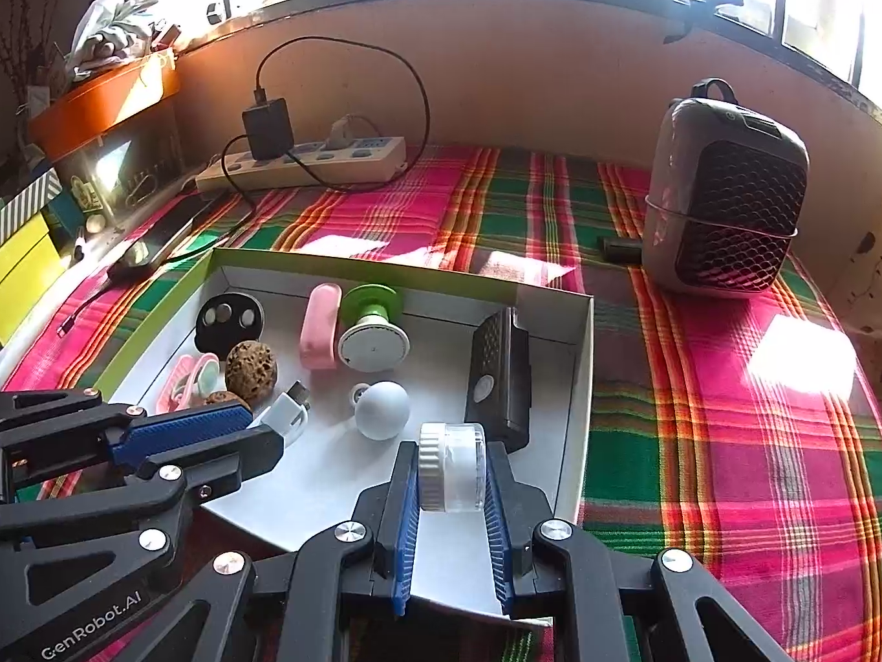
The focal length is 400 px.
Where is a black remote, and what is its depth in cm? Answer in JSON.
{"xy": [501, 371], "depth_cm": 16.3}
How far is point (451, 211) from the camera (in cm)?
31.6
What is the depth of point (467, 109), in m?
0.400
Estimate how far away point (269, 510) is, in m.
0.152
